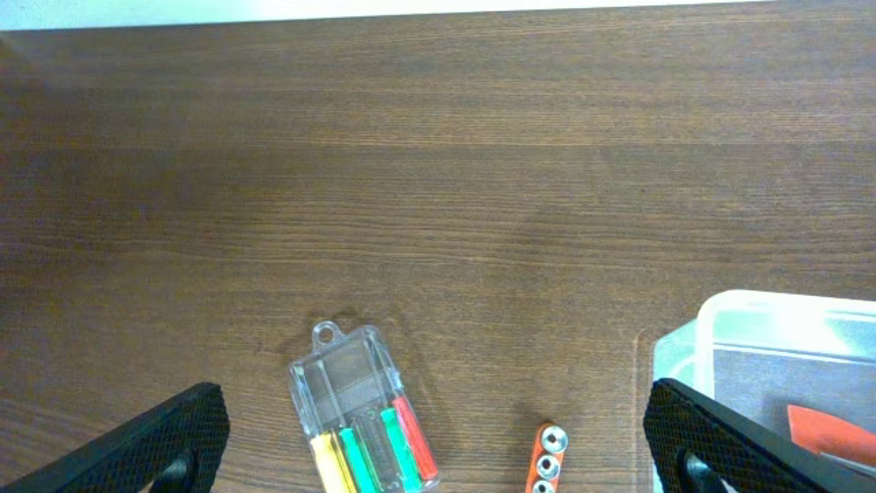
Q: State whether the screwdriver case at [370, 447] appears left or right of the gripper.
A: left
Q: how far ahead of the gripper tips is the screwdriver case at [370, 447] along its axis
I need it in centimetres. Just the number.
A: 13.8
